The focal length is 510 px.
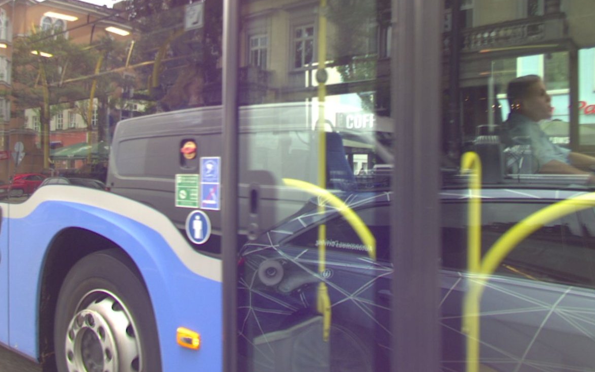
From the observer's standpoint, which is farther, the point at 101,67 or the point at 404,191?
the point at 101,67

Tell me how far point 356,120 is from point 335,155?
13 cm

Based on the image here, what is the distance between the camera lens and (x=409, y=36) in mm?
1606

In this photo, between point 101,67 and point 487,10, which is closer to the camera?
point 487,10

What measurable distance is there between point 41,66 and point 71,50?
92 cm

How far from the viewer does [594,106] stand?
1.24m

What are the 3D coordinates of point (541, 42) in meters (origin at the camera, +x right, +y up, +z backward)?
(1.53, 0.90, -3.44)

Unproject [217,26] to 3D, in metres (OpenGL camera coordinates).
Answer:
(-0.33, 0.64, -2.05)

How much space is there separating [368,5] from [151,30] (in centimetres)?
94

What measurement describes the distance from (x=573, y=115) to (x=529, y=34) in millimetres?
2694

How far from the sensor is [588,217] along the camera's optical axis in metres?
2.08

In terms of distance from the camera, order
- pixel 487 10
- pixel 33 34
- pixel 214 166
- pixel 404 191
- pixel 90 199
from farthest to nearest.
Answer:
pixel 90 199 > pixel 404 191 > pixel 487 10 > pixel 33 34 > pixel 214 166

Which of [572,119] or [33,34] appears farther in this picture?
[33,34]

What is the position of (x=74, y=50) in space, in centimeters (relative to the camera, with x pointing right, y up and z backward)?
(-250, 148, -536)

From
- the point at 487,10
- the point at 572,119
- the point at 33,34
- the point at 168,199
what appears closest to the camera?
the point at 572,119

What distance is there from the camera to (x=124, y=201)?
17.2 ft

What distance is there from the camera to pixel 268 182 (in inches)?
96.1

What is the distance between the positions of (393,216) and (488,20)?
157 centimetres

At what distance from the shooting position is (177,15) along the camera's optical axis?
1.93 metres

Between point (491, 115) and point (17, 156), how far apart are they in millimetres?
6324

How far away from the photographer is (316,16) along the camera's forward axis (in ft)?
5.80

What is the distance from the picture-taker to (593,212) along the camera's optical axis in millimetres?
2036

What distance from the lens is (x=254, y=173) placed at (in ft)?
6.20
